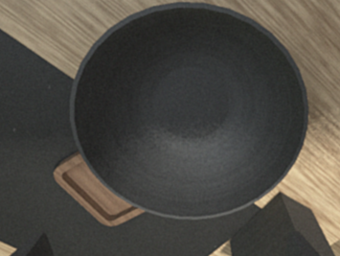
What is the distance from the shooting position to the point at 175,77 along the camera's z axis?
24.3 centimetres

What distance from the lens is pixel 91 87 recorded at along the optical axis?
0.213 metres

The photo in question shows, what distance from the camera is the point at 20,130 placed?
0.287 meters

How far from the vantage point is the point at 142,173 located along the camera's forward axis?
0.845ft

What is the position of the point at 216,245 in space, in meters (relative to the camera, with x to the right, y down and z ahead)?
(0.061, 0.151, 0.338)

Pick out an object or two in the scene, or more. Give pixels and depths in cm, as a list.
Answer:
- tray (93, 192): 31.2 cm
- block (267, 249): 26.1 cm
- bowl (189, 110): 25.6 cm

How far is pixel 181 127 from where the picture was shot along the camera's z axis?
0.868 ft

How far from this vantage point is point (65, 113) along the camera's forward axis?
0.274 meters

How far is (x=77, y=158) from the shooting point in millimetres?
281

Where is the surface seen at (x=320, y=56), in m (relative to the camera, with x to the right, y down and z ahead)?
(0.130, -0.061, 0.227)

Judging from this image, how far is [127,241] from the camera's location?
34.8 centimetres
